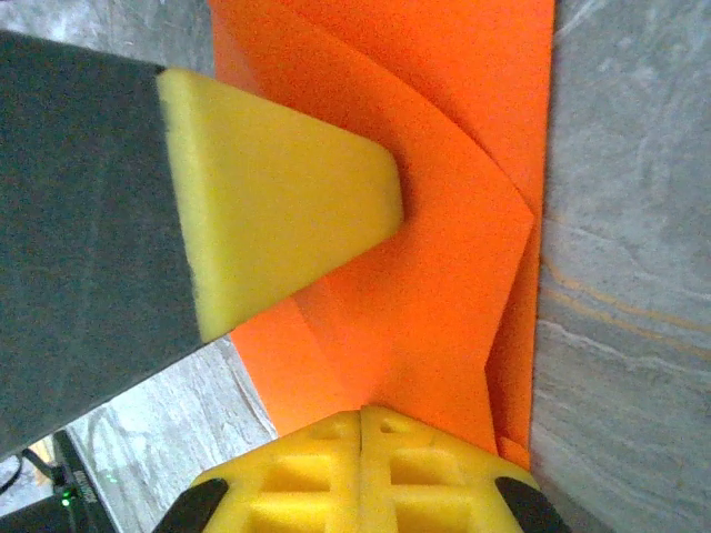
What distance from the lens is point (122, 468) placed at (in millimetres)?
268

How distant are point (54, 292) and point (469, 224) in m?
0.060

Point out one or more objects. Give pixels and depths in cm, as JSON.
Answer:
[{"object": "paper", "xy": [444, 289], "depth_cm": 7.5}]

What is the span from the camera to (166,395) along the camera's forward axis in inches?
7.59

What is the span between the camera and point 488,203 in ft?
0.219

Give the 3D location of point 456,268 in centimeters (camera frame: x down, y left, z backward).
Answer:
(0.0, -1.7, -7.3)

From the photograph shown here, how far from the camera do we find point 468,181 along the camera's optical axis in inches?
2.70

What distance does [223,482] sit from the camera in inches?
2.51

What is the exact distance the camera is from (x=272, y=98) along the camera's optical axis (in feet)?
0.346

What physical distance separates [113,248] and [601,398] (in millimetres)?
69

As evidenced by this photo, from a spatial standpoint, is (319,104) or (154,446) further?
(154,446)

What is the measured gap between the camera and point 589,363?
6.2 centimetres

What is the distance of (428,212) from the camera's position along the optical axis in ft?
0.247

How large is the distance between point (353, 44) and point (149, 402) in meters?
0.197

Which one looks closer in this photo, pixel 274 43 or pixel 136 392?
pixel 274 43

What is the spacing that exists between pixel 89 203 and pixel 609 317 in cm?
7.0

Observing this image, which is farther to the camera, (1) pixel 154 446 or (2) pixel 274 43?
(1) pixel 154 446

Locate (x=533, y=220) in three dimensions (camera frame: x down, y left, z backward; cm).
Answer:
(-0.7, -2.6, -6.3)
